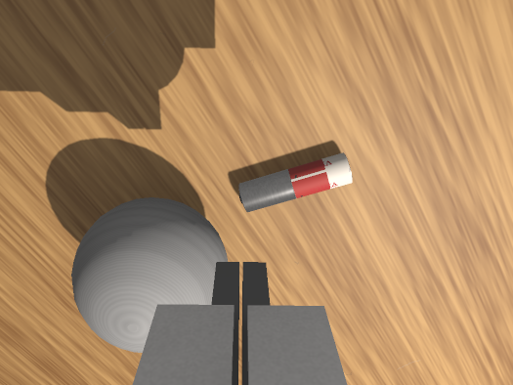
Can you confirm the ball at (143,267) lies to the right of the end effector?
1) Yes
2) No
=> 2) No
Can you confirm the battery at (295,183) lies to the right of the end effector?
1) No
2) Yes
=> 2) Yes
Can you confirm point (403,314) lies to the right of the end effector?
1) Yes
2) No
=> 1) Yes
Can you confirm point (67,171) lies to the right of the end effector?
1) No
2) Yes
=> 1) No
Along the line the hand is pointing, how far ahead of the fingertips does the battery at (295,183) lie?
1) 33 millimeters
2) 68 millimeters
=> 2) 68 millimeters
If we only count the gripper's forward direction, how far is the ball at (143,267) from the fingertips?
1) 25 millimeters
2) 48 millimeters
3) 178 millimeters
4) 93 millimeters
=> 1) 25 millimeters
